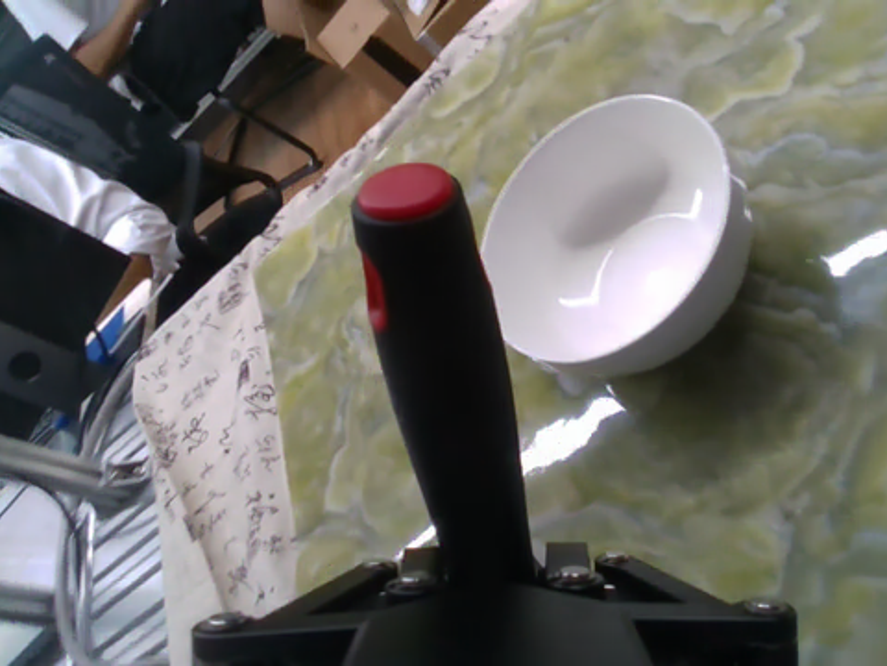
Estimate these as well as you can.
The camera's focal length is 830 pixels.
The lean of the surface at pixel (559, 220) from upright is 27°.
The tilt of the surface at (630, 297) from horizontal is 3°.
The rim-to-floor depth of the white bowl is 72 mm.
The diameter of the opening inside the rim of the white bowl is 173 mm.
